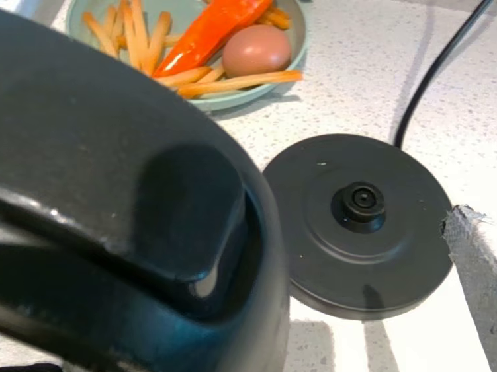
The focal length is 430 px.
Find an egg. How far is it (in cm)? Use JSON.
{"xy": [256, 50], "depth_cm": 33.0}
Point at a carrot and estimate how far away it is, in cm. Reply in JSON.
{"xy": [211, 30], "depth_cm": 33.9}
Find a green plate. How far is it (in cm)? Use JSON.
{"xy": [258, 92], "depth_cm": 32.6}
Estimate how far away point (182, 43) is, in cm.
33.6
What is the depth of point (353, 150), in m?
0.311
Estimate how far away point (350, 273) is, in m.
0.266
